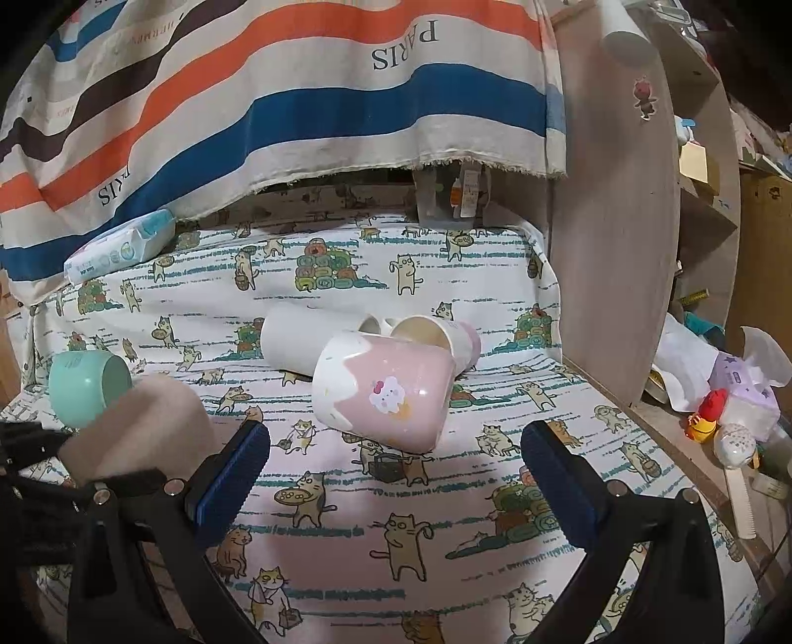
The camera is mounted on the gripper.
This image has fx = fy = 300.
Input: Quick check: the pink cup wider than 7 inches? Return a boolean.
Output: False
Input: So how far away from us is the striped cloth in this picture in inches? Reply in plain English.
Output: Close to 9.7 inches.
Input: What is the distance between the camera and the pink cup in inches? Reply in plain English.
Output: It's about 7.8 inches away.
